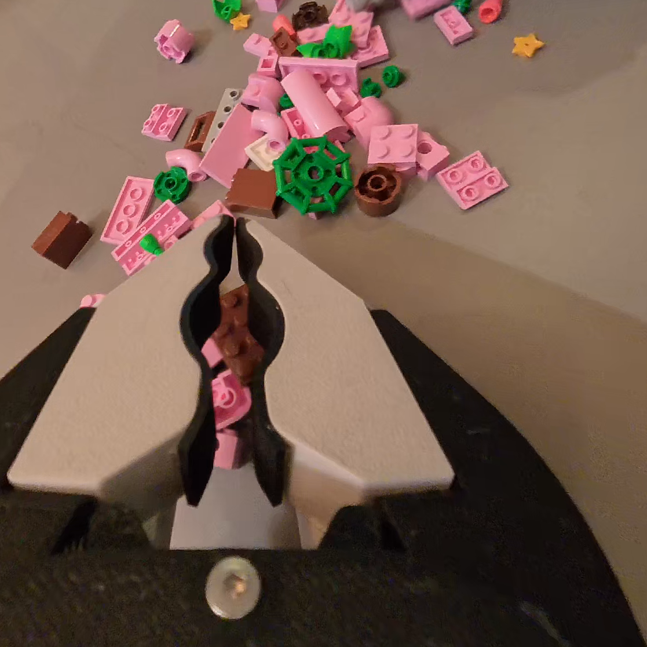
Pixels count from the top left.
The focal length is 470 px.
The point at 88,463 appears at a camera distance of 64 mm.
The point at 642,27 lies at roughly 176 mm from the camera.
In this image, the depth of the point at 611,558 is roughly 139 mm.
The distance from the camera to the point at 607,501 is 142 mm.
